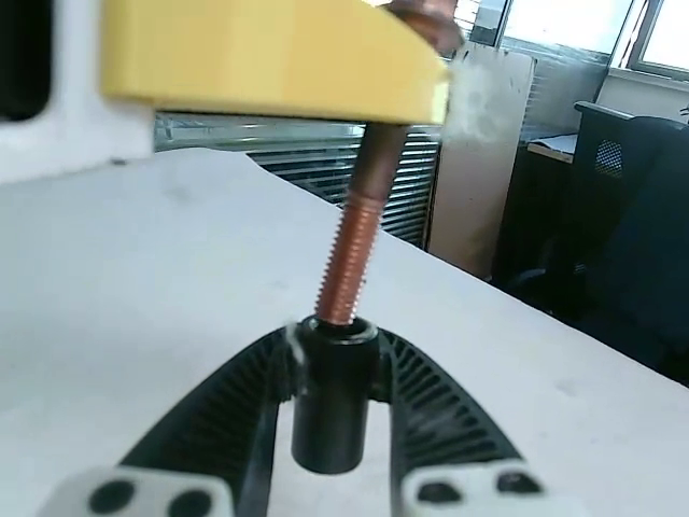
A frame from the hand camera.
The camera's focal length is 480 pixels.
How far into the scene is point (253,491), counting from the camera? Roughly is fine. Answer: approx. 8 centimeters
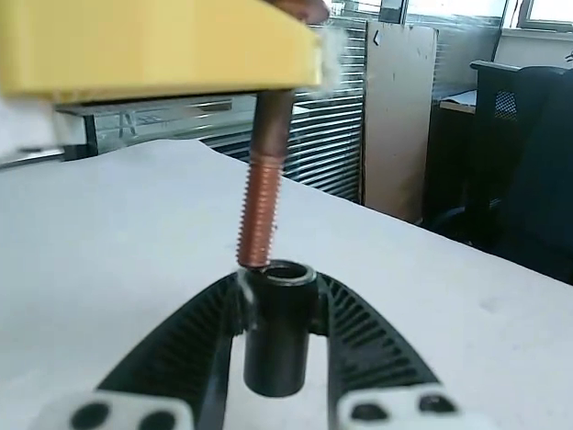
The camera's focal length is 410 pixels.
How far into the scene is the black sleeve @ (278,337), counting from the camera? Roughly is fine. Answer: approx. 12 centimeters
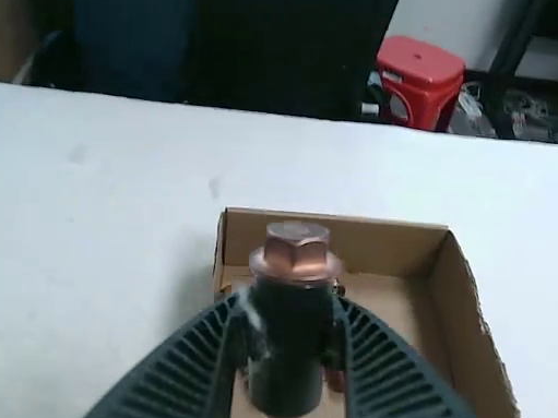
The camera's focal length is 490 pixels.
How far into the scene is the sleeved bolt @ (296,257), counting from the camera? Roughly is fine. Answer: approx. 11 centimeters
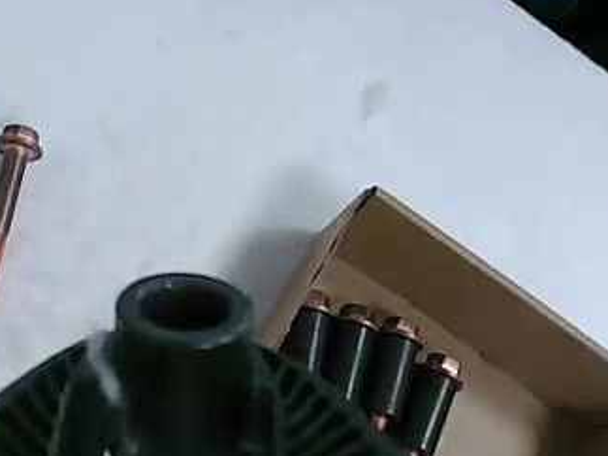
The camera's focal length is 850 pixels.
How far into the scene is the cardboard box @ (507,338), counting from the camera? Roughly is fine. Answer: approx. 39 centimeters
